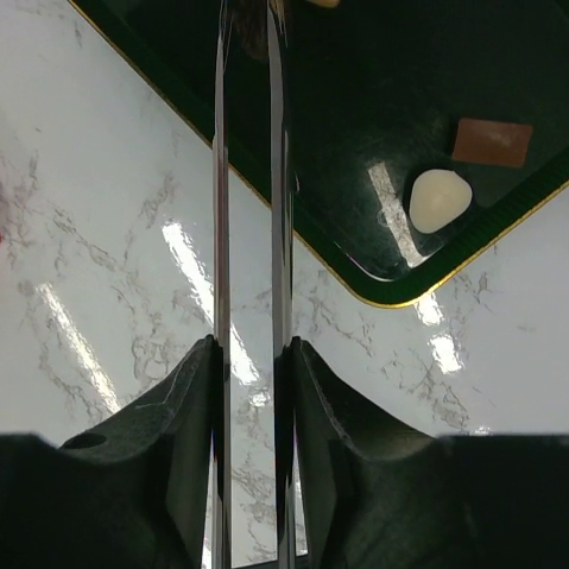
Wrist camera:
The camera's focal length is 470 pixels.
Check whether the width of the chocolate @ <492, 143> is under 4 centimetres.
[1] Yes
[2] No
[1] Yes
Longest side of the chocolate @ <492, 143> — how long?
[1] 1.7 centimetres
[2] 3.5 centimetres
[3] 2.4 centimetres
[2] 3.5 centimetres
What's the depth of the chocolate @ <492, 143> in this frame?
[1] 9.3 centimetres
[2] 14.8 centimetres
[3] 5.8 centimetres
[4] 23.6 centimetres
[4] 23.6 centimetres
